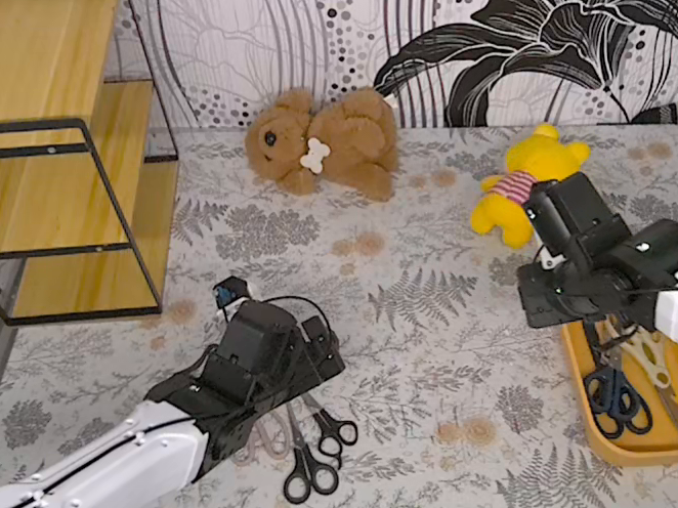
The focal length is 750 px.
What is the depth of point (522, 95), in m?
1.227
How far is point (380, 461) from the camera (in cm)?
89.0
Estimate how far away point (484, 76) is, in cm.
119.8
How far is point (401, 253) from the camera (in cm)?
108.3
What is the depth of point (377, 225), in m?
1.121
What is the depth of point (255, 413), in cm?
67.2
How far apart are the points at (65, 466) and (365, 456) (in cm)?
44.5
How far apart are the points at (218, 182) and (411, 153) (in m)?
0.309
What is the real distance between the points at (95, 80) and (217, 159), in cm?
39.7
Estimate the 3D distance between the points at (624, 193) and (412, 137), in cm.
34.6
